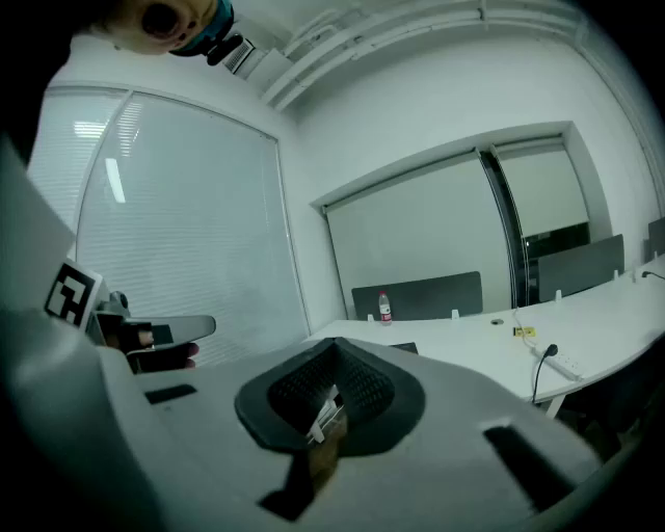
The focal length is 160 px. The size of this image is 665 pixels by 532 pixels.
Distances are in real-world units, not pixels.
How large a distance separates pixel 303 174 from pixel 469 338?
166.8 centimetres

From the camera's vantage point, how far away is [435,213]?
0.897m

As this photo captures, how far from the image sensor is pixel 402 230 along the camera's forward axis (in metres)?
1.035

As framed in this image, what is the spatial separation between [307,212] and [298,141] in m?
0.842

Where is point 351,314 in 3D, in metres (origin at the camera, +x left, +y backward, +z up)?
(-0.152, -1.313, -0.463)

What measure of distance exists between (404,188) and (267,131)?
123.7cm

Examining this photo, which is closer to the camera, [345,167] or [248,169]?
[248,169]

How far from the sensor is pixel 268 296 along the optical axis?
0.881m

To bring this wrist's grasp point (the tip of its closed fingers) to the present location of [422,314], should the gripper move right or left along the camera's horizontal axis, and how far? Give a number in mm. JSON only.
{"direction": "right", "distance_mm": 528}

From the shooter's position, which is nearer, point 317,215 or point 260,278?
point 260,278

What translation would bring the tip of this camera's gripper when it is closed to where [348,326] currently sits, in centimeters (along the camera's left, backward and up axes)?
(-10.7, -93.4, -40.7)

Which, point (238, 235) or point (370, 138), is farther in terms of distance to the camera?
point (370, 138)

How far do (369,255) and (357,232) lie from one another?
0.207 meters

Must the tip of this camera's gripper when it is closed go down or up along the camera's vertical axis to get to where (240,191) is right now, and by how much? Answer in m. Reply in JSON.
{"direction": "up", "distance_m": 0.489}

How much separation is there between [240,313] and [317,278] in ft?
2.020

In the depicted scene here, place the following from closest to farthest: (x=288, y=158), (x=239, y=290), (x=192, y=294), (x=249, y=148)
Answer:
1. (x=192, y=294)
2. (x=239, y=290)
3. (x=249, y=148)
4. (x=288, y=158)

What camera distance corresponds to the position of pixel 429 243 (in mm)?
935

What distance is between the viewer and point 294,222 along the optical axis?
3.731 feet

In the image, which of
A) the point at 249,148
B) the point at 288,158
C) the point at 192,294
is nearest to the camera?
the point at 192,294

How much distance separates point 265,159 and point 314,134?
1.898 feet

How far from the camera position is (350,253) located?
1.285 metres

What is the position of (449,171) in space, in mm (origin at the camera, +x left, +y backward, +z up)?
(-761, -811, 590)

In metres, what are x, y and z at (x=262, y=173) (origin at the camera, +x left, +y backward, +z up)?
(0.529, -1.001, 0.649)

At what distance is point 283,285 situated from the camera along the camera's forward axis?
3.220ft

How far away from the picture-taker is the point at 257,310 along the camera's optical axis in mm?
804

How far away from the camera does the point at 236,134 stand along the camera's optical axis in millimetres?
847

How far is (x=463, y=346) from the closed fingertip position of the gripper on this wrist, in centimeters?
71.5
